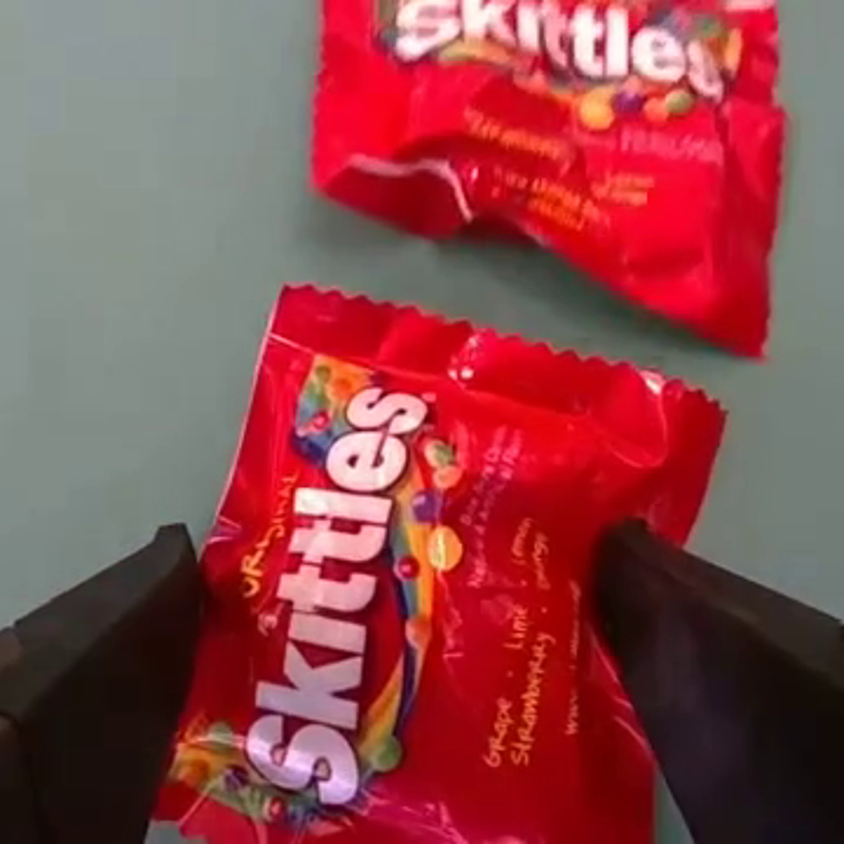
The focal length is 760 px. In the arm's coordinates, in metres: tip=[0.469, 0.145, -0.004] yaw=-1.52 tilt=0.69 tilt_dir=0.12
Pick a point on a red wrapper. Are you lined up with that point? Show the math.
Red wrapper: at (409, 713)
Where the gripper would land if lowered straight down: (404, 562)
Gap right in the image: about -0.001 m
Gap up in the image: about -0.020 m
Image right, in the arm's axes = (cos(yaw), sin(yaw)) = (cos(-1.52), sin(-1.52)) = (0.051, -0.999)
Image up, in the arm's axes = (-sin(yaw), cos(yaw)) = (0.999, 0.051)
Move = gap right * image right + gap up * image up = -0.001 * (0.051, -0.999) + (-0.020) * (0.999, 0.051) = (-0.020, 0.000) m
Target = tip + move = (0.469, 0.145) + (-0.020, 0.000) = (0.449, 0.145) m
Length of the move = sqrt((-0.020)^2 + 0.000^2) = 0.02000 m
Lined up (within 0.02 m)? 0.02000 >= 0.02, so no
